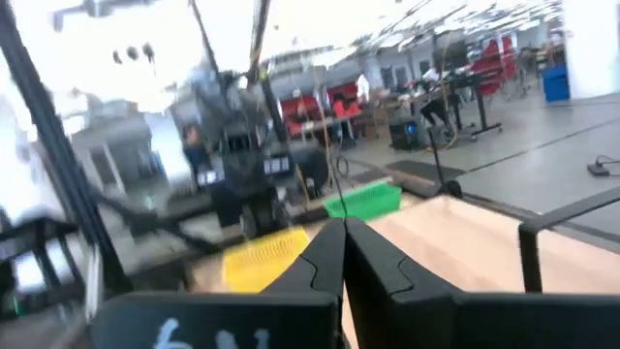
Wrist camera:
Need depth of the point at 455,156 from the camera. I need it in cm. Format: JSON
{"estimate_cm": 357.8}
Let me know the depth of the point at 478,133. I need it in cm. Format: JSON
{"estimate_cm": 393.1}
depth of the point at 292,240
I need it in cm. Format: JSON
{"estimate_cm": 56.4}
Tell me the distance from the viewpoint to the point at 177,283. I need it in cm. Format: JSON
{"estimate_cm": 63.4}
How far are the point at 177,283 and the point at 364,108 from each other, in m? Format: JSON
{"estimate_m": 3.611}
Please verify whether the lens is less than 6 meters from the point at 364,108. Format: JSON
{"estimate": true}
